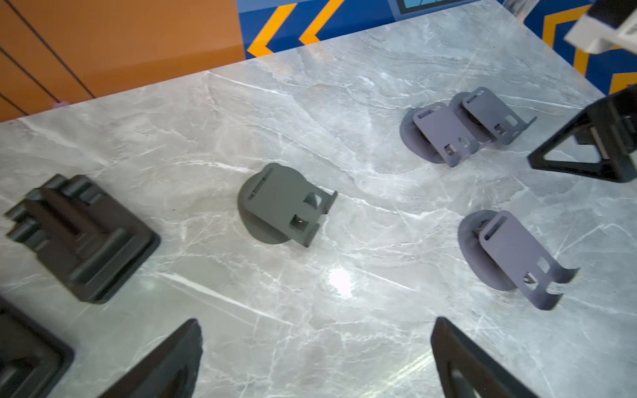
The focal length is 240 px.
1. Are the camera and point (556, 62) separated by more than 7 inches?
Yes.
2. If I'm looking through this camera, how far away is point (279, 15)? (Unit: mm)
Approximately 324 millimeters.
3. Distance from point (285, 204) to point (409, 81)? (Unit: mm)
Approximately 272 millimeters.
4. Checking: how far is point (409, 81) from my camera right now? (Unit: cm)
Approximately 36.1 centimeters.
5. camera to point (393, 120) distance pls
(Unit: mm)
Approximately 327 millimeters.
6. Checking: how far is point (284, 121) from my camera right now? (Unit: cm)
Approximately 30.6 centimeters.
